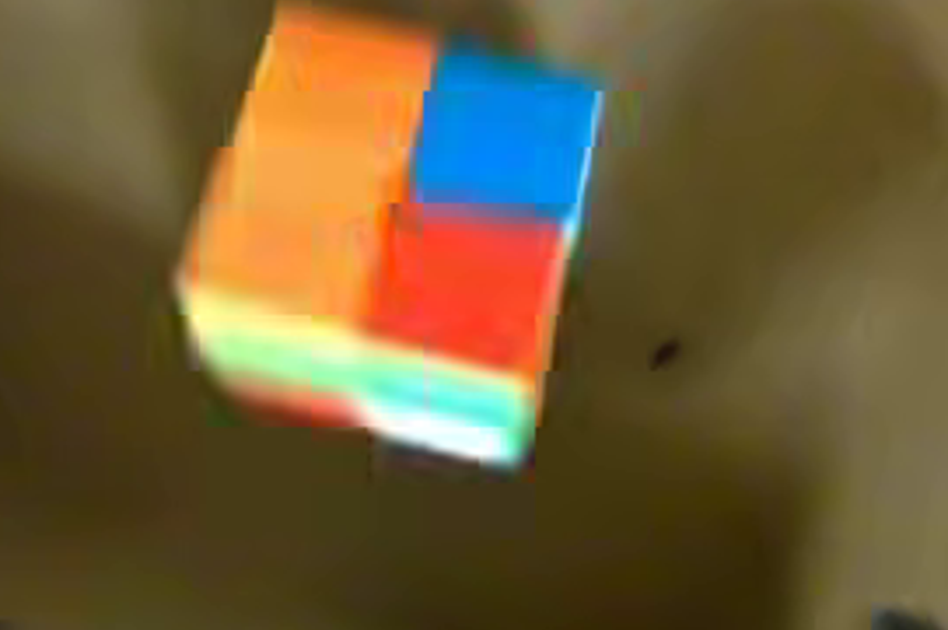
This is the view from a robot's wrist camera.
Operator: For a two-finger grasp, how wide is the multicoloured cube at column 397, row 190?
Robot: 2.1 inches
